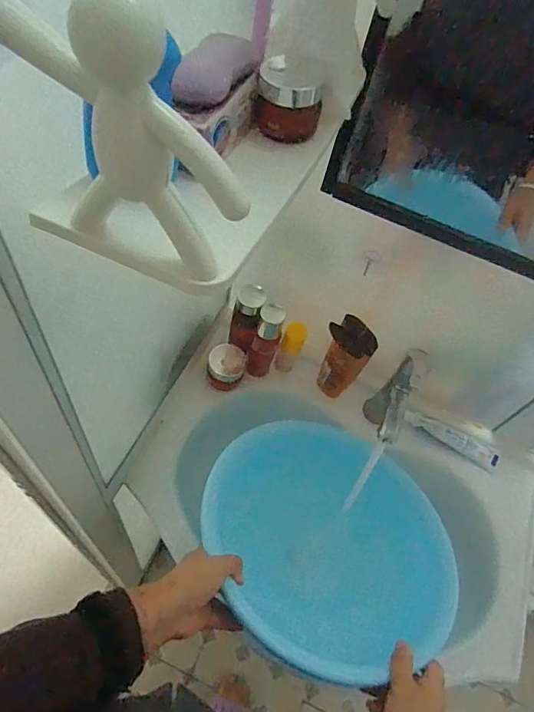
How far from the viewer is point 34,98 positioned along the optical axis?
0.24m

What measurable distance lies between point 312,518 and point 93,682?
386 mm

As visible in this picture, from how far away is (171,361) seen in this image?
0.70 m

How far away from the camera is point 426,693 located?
0.52 meters

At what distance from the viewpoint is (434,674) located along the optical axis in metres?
0.53

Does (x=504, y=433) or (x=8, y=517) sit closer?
(x=504, y=433)

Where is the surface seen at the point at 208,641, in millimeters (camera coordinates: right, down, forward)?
(-158, 769, 1313)

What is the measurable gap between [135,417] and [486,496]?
581mm

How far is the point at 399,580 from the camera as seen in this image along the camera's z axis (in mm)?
651

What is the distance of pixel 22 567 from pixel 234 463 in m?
1.24

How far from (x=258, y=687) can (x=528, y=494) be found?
0.91 m

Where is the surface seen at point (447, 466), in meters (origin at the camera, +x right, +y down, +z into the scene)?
(0.312, 0.190, 0.839)

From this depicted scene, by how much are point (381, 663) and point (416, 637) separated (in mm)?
69

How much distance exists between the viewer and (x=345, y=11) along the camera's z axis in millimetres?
335

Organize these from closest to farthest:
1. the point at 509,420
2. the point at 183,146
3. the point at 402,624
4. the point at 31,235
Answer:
the point at 183,146, the point at 31,235, the point at 402,624, the point at 509,420

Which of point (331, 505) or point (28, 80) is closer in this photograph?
point (28, 80)

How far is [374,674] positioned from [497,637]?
0.29m

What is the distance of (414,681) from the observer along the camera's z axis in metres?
0.52

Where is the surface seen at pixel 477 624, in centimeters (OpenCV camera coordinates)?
(31.4, 39.9, 72.5)

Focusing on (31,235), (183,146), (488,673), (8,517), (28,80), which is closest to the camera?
(183,146)

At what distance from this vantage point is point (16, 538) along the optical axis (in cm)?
154.5

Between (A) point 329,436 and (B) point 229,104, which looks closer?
(B) point 229,104

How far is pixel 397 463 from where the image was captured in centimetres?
81.2
